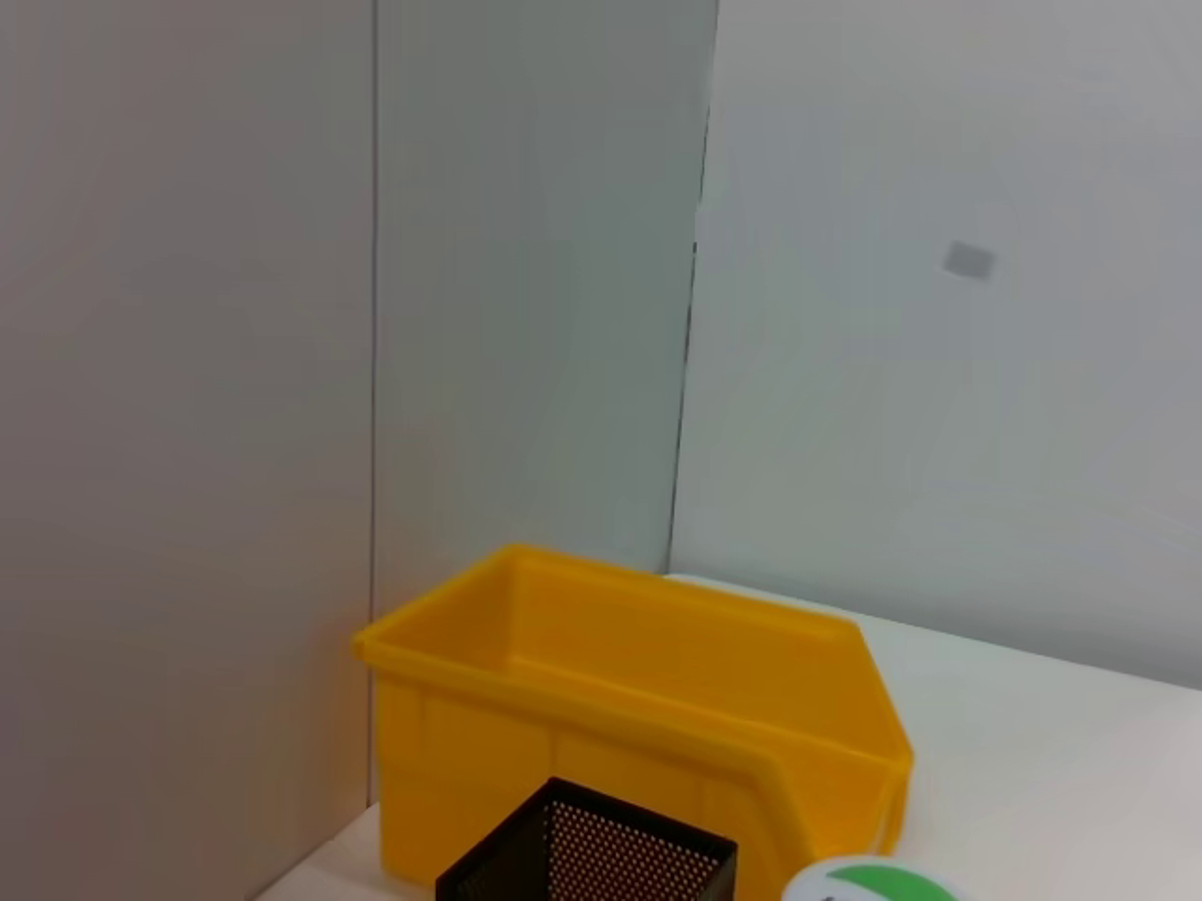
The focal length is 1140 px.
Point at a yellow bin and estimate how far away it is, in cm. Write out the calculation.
Location: (733, 714)
Edge pixels: (377, 712), (904, 737)
Size in pixels = √((904 - 377)² + (737 - 712)²) = 528 px
Physical size ≈ 24.0 cm
Depth = focal length × physical size / size in pixels = 1140 × 24.0 / 528 = 51.8 cm
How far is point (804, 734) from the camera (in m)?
0.545
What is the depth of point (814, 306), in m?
0.841
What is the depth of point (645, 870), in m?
0.394
